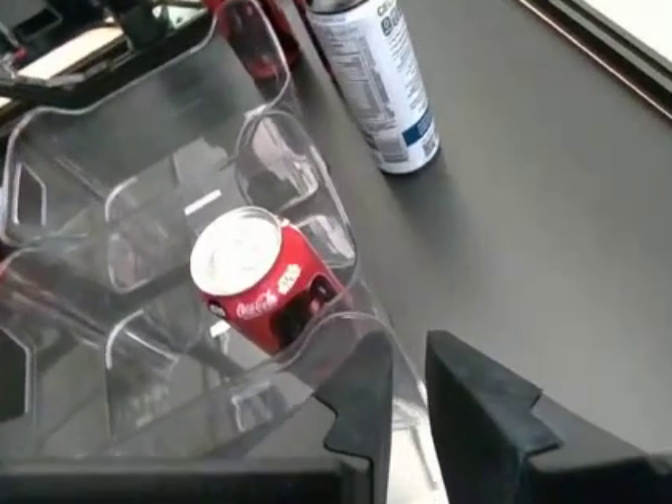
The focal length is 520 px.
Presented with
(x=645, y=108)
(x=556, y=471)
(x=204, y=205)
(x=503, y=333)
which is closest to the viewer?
(x=556, y=471)

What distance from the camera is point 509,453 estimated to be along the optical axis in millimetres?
61

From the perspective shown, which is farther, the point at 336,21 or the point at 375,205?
the point at 375,205

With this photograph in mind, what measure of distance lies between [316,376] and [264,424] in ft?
0.241

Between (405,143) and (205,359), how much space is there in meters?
0.227

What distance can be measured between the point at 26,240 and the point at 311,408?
42.0cm

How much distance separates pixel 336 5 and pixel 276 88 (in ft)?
0.801

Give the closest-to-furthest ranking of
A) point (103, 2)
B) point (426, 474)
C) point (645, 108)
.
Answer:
point (426, 474), point (645, 108), point (103, 2)

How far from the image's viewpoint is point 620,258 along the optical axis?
0.330 meters

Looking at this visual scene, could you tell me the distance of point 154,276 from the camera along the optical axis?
465mm

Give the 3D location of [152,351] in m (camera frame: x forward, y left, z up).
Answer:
(0.425, 0.148, -0.081)

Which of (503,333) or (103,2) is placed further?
(103,2)

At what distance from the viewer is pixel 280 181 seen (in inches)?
18.63

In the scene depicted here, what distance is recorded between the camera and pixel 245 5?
1.554 feet

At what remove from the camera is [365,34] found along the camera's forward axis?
0.316 m

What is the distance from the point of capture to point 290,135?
41.5 cm

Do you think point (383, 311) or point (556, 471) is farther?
point (383, 311)

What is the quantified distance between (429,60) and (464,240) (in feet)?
0.696

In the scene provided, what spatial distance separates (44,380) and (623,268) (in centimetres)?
40.1

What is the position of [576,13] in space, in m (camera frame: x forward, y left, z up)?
(0.438, -0.208, 0.205)

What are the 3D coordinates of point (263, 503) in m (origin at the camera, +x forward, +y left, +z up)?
(0.035, 0.005, -0.017)

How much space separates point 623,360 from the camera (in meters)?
0.297

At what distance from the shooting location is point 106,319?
1.475ft
